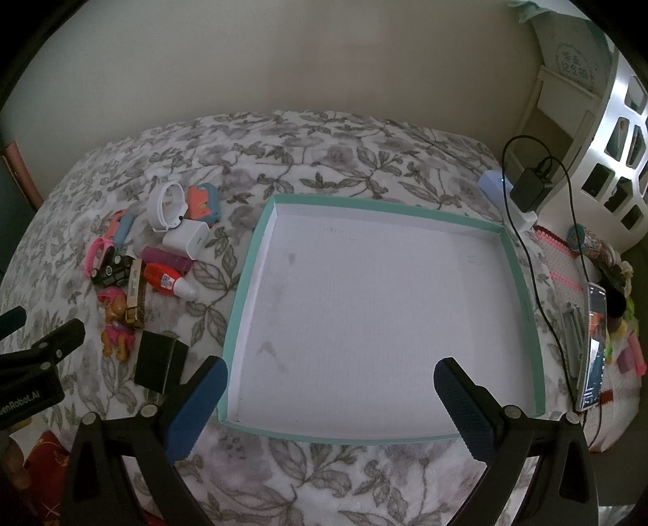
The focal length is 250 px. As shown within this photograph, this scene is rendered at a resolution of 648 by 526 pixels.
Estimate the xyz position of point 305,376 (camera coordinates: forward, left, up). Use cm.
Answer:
(19.8, 1.9, -7.7)

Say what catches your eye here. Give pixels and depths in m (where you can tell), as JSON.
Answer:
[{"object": "bed", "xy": [324, 138], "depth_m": 0.383}, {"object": "dog", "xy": [116, 324], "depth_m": 0.184}, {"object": "phone", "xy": [592, 348]}, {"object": "empty tray", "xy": [465, 297], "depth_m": 0.239}, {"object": "white shelf", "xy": [619, 154]}, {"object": "black adapter", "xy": [531, 189], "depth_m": 0.252}]

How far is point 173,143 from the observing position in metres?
0.401

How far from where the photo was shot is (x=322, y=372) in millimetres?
201

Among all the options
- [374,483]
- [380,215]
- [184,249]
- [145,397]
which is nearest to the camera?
[374,483]

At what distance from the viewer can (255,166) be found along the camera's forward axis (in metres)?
0.320

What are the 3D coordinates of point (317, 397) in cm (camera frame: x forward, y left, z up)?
(19.0, 0.9, -9.2)

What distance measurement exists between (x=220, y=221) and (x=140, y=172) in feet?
0.937

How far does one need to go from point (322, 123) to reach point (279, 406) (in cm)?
47.9

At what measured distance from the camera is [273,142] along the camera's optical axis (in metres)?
0.375

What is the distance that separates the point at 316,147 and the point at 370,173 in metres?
0.107

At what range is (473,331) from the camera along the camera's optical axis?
0.723ft

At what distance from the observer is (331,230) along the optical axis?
27.4cm

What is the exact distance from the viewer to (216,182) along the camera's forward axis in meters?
0.317

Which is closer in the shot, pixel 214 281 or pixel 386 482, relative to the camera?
pixel 386 482

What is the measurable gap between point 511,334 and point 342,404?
0.650 feet

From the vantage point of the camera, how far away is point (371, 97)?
1.449 ft

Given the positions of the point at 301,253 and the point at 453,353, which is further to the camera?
the point at 301,253
